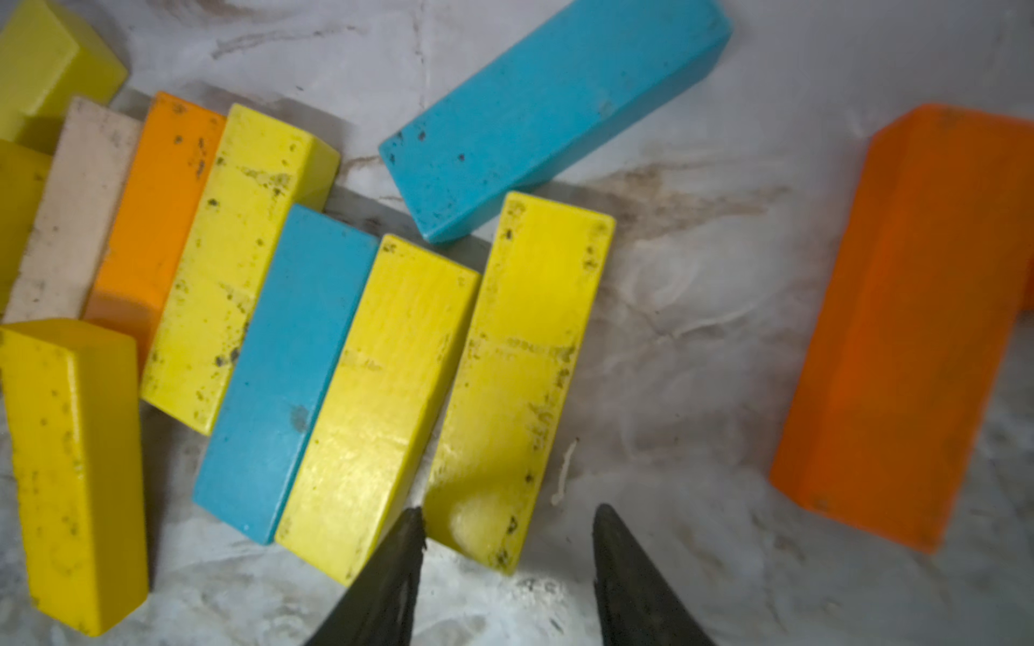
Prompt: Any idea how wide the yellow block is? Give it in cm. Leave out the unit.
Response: 2.9

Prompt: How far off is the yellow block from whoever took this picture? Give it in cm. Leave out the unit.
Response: 9.5

